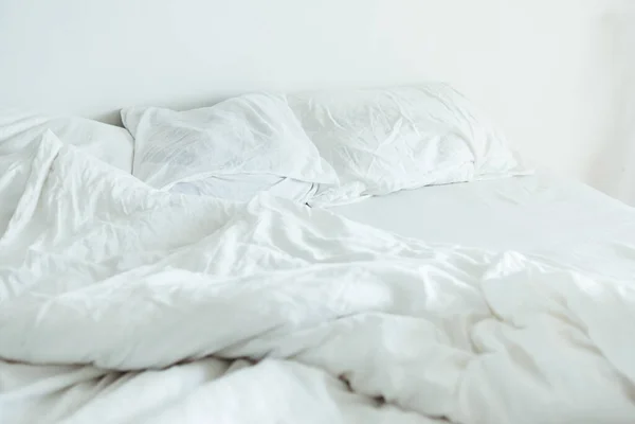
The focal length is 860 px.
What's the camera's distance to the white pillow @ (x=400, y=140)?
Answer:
~2.65 m
